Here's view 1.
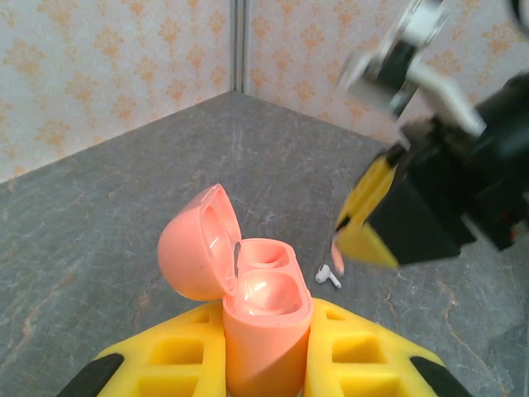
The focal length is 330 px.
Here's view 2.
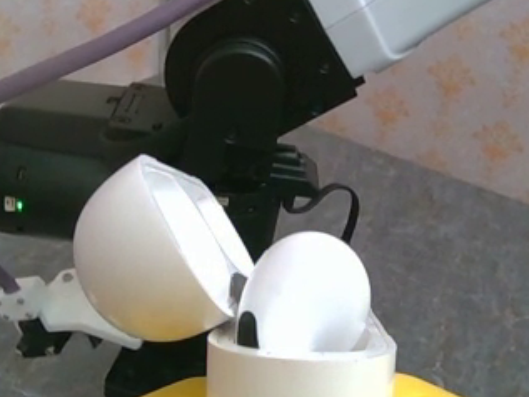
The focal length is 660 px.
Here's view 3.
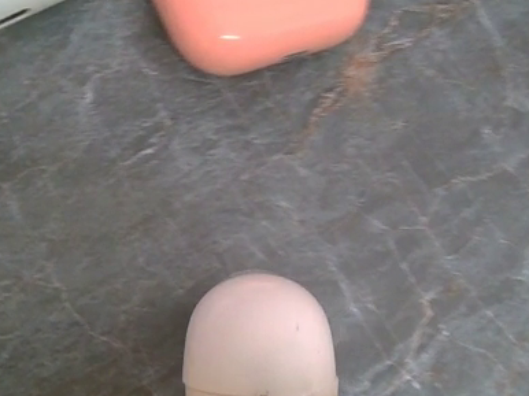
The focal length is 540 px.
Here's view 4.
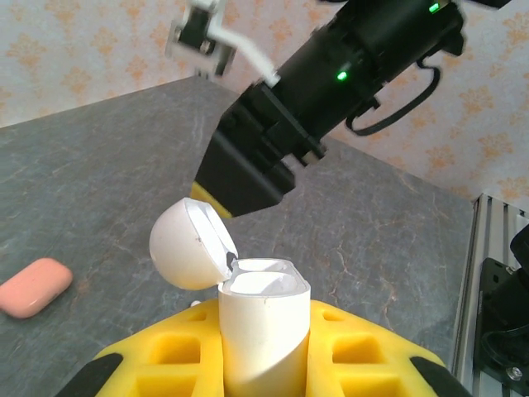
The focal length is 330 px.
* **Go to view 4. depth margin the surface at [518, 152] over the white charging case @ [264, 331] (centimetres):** 52
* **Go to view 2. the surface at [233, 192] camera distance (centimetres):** 27
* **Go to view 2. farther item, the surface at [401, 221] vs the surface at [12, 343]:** surface at [401, 221]
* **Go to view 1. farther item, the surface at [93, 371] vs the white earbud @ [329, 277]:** white earbud @ [329, 277]
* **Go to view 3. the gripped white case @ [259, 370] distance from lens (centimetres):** 6
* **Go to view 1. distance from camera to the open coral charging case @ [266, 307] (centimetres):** 8
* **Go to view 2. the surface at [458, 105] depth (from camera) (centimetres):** 77
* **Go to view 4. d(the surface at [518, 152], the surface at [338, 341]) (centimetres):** 70
